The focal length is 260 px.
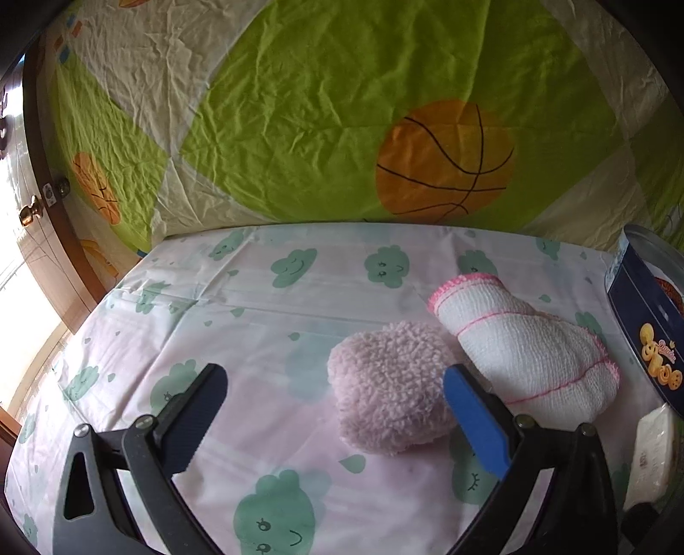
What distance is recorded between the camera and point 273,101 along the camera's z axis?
19.8cm

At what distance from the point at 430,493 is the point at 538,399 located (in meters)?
0.07

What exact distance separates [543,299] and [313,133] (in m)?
0.27

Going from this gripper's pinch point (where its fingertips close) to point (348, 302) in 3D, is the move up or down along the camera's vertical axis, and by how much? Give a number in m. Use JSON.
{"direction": "up", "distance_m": 0.026}

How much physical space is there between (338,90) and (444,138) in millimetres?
106

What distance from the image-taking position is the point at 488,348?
0.11 metres

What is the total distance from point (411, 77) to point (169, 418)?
0.27 metres

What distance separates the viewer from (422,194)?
249mm

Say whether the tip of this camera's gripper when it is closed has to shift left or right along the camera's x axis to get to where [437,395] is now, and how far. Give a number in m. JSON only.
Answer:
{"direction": "right", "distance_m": 0.049}

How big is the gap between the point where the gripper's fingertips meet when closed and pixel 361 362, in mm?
14

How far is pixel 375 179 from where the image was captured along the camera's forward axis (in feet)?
0.80

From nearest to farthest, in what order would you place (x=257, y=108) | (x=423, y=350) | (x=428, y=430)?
1. (x=428, y=430)
2. (x=423, y=350)
3. (x=257, y=108)

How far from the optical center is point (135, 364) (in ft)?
0.61

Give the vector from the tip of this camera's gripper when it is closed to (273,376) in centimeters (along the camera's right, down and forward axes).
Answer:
(-4.1, 2.3, 3.8)

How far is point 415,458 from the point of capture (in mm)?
115

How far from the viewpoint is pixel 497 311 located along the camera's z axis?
118 millimetres

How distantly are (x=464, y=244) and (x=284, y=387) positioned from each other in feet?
0.76

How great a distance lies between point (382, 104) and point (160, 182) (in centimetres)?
30.3

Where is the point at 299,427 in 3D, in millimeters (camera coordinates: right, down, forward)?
(-21, 80, 139)

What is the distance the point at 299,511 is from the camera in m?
0.10

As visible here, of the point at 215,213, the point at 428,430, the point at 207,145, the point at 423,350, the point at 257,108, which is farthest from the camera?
the point at 215,213

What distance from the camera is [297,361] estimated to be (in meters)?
0.18

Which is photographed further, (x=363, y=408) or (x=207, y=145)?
(x=207, y=145)

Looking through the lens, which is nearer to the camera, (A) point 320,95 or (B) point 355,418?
(B) point 355,418

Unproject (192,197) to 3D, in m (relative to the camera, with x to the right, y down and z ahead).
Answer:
(-0.191, -0.127, 0.298)

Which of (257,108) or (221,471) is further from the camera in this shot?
(257,108)

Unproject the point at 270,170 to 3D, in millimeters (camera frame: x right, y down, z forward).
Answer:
(-69, -132, 257)
